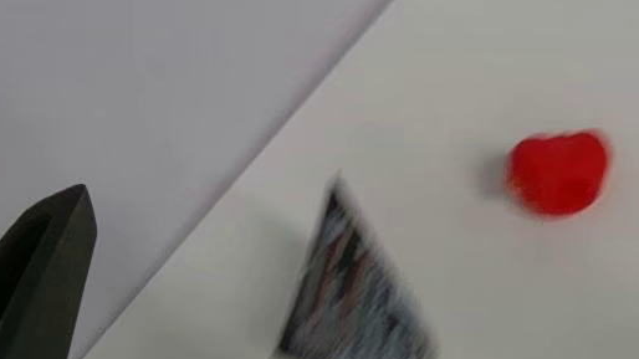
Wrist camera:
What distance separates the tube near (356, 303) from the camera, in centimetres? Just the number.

33.0

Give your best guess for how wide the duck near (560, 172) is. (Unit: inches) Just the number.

2.0

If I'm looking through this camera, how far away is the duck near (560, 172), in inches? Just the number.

15.7

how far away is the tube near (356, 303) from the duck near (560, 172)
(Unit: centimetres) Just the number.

13.8

